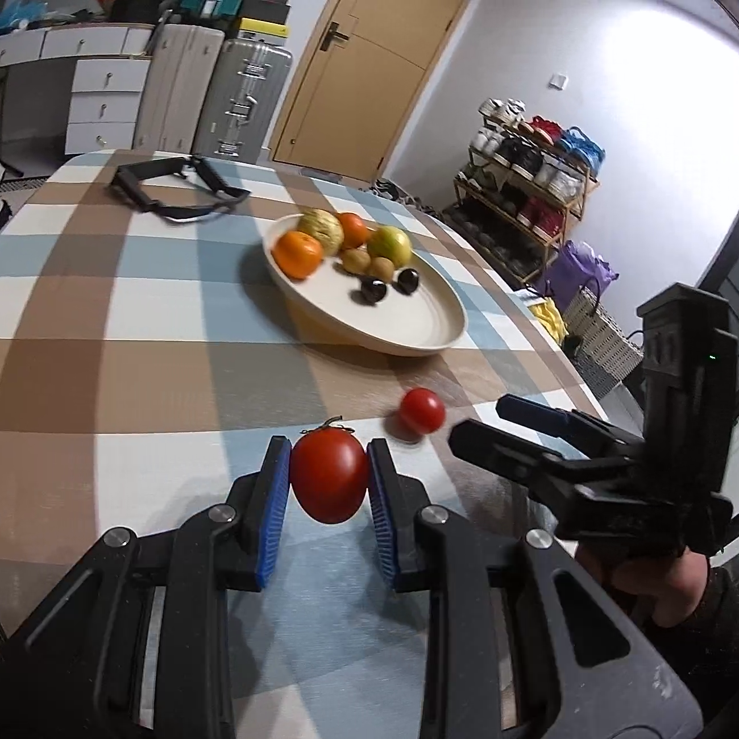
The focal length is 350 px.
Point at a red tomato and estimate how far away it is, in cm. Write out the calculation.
Location: (421, 409)
Endpoints: (407, 426), (437, 396)
Apparent size = sqrt((437 - 407)^2 + (426 - 396)^2) = 42 px
Physical size ≈ 2.7 cm
Depth = focal length * physical size / apparent size = 350 * 2.7 / 42 = 22.5 cm
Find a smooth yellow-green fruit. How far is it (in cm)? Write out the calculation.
Location: (389, 242)
Endpoints: (371, 236), (411, 255)
Apparent size = sqrt((411 - 371)^2 + (255 - 236)^2) = 44 px
Physical size ≈ 4.6 cm
Depth = focal length * physical size / apparent size = 350 * 4.6 / 44 = 36.6 cm
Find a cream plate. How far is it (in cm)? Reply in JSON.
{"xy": [418, 324], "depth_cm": 31.7}
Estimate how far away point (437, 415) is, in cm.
21.2
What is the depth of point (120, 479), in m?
0.135
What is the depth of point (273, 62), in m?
1.191
